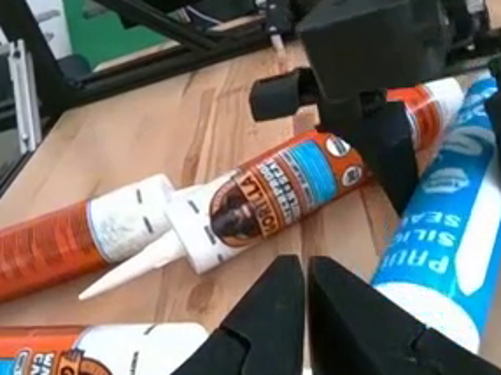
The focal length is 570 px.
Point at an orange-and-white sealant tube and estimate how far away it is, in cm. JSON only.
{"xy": [81, 239], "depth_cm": 39.5}
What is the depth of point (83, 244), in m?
0.394
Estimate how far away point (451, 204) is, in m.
0.253
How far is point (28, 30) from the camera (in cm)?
78.0
